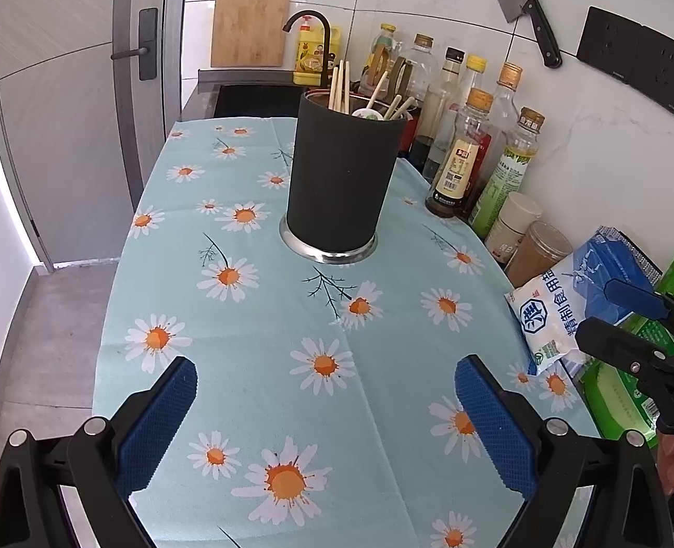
Q1. Can you tell how far the surface at x=442, y=294 is from the camera, in millimeters?
A1. I'd estimate 350 mm.

Q2. I need the actual distance from the surface at x=489, y=517 to the surface at x=442, y=294, not the on-screen one. Answer in millimeters.
A2. I get 241 mm.

Q3. Find the real distance, not the image one, between the surface at x=435, y=190 and the surface at x=182, y=88. Answer in millimeters.
A3. That's roughly 1019 mm.

Q4. Is the surface at x=182, y=88 less than 730 mm away from where the picture was taken?
A4. no

Q5. In this picture, how far from the camera is the surface at x=154, y=398, in millimeters?
A5. Maybe 78 mm.

Q6. How far is the surface at x=196, y=451 from me, looking through this camera, in millimeters?
A6. Its depth is about 190 mm.

